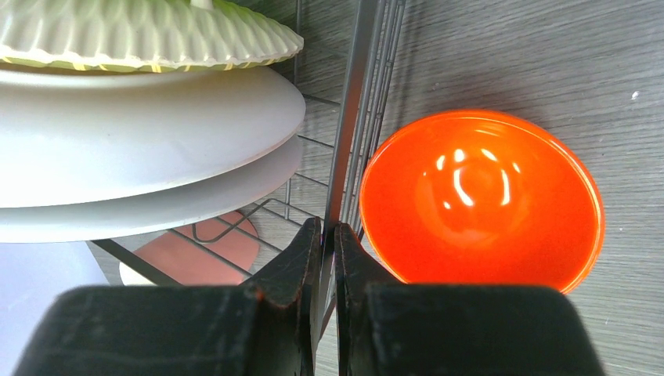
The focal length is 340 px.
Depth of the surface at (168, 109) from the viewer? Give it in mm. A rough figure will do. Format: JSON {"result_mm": 129}
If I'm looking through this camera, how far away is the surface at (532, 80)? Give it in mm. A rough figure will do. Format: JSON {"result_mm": 177}
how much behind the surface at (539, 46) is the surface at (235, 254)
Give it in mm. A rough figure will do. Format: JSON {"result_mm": 141}
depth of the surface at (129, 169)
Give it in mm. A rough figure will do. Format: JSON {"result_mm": 114}
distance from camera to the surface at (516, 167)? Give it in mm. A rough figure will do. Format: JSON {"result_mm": 185}
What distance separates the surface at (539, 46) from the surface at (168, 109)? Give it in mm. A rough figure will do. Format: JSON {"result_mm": 177}
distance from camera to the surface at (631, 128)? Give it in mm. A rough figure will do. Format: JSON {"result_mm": 165}
